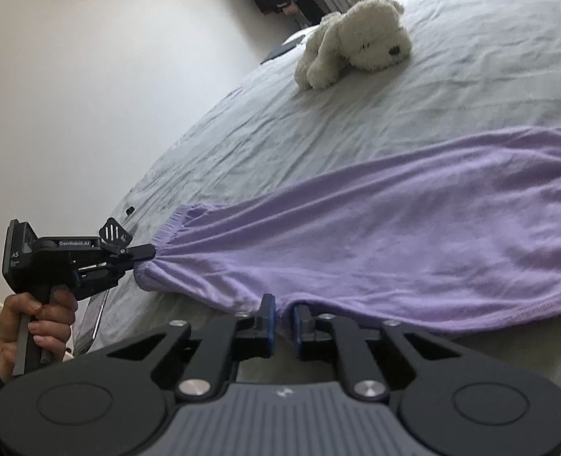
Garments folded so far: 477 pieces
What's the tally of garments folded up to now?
So far, 477 pieces have been folded.
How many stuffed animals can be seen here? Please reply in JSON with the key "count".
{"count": 1}
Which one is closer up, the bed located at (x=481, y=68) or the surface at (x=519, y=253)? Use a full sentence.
Of the surface at (x=519, y=253) and the bed located at (x=481, y=68), the one nearer the lens is the surface at (x=519, y=253).
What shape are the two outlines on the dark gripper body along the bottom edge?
Flattened ovals
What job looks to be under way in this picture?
Someone seems to be handling or folding a piece of purple clothing using hand-held grippers.
